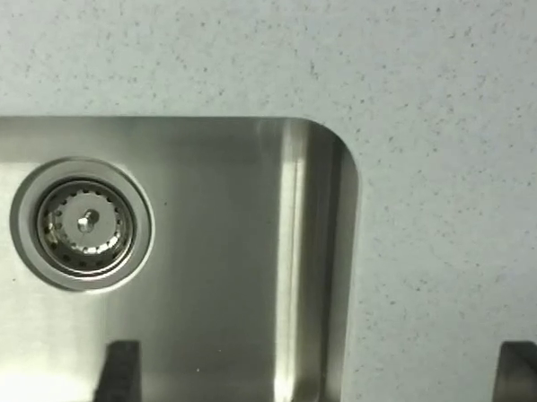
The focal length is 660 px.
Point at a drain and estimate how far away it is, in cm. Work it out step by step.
Pixel: (83, 221)
Edges: (13, 224), (152, 224)
Apparent size = 152 - 13 = 139 px
True size ≈ 11.9 cm
Distance = focal length * true size / apparent size = 660 * 11.9 / 139 = 56.5 cm
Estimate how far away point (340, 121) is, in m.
0.377
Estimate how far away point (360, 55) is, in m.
0.365
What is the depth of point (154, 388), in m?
0.600
